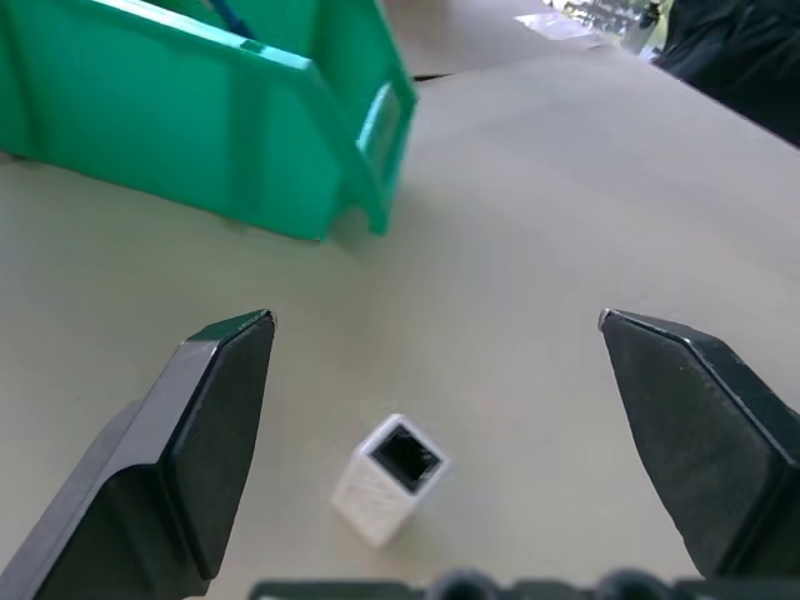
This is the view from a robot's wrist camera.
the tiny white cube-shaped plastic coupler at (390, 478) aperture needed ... 20mm
